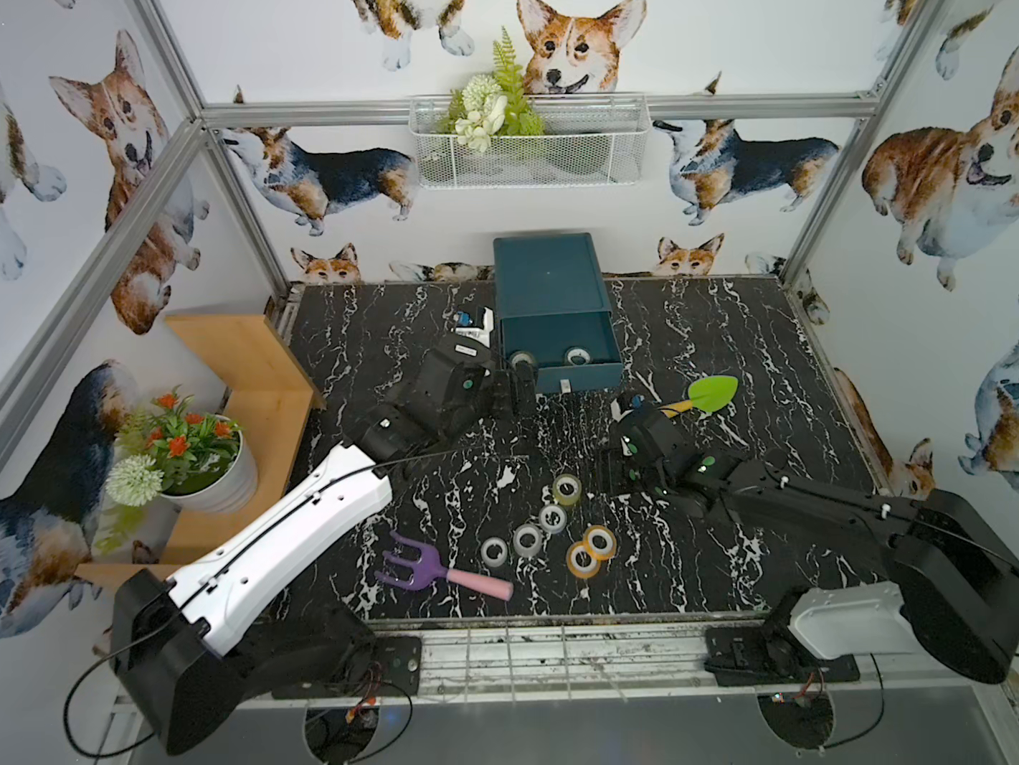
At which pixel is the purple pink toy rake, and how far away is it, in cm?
(424, 570), 83.8 cm
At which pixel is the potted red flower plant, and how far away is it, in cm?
(206, 465), 78.1 cm
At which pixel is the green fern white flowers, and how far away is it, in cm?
(485, 108), 80.9 cm
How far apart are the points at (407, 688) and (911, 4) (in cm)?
127.0
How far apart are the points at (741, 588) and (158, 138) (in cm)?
114.6
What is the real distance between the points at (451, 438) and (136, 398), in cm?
51.0
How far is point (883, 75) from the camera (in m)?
0.921
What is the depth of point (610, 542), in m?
0.856
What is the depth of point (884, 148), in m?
0.973
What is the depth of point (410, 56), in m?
0.893
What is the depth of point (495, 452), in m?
0.971
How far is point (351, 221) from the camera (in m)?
1.144
